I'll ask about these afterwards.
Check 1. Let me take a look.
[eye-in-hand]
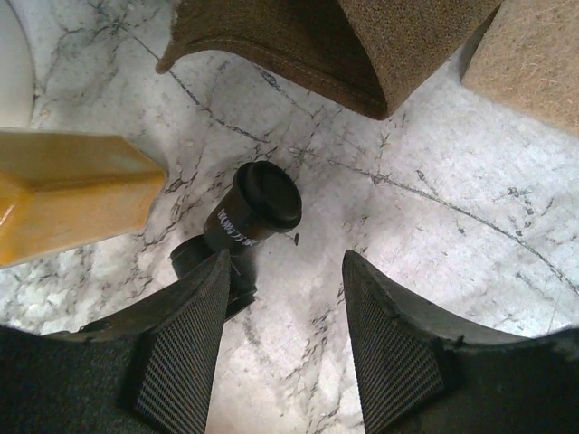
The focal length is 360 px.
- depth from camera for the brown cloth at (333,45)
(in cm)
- 15.2 centimeters
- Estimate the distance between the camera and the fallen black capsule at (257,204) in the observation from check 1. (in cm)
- 15.3 centimeters
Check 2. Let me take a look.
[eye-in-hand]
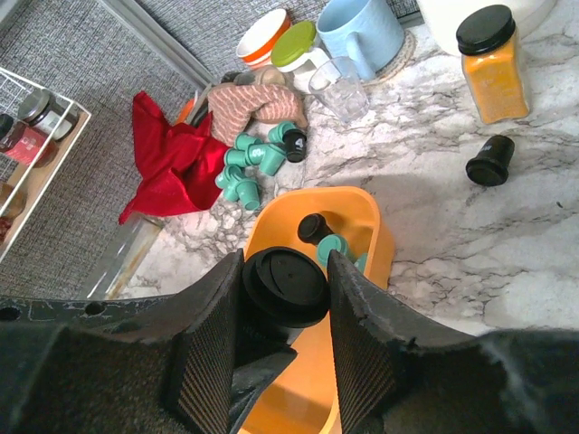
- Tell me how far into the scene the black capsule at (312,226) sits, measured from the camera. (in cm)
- 38.9 centimeters
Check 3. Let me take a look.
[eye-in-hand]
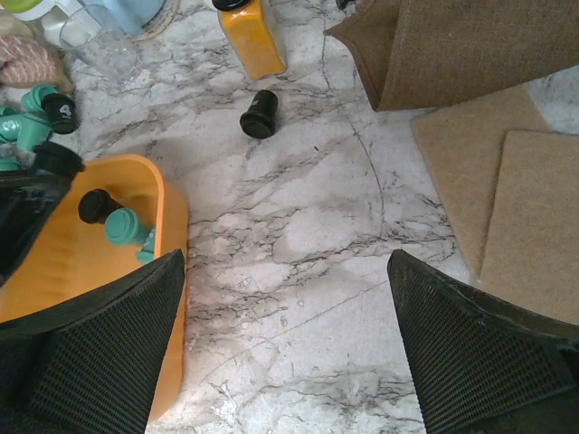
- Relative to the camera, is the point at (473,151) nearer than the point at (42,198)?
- nope
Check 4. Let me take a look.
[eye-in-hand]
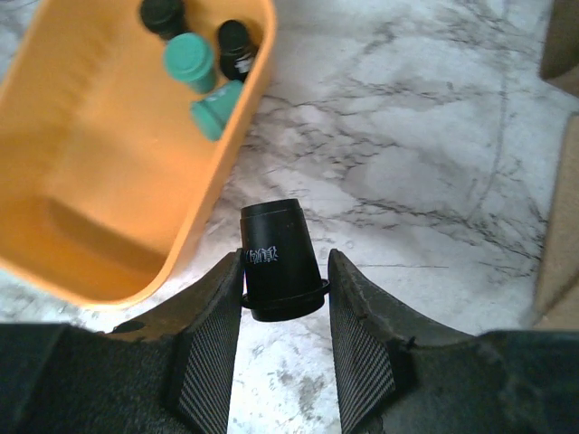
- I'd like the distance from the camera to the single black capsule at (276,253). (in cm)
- 13.1 centimeters
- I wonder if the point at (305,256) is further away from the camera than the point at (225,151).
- nope
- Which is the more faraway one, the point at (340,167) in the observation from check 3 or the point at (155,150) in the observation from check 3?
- the point at (155,150) in the observation from check 3
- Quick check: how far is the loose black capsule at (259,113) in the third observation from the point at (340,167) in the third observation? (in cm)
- 9.3 centimeters
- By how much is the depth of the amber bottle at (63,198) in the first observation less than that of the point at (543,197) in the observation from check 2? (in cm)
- 16.7 centimeters
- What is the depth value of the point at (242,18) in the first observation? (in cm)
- 15.5 centimeters
